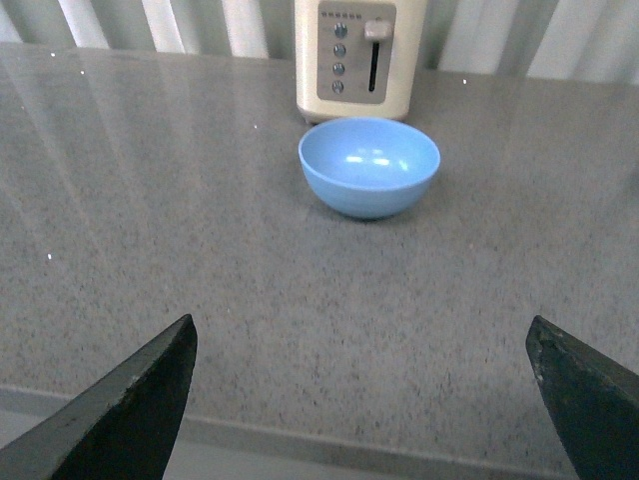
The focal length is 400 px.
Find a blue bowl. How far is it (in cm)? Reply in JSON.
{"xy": [369, 167], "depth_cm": 43.0}
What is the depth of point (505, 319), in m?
0.295
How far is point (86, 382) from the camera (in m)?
0.254
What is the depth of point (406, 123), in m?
0.554
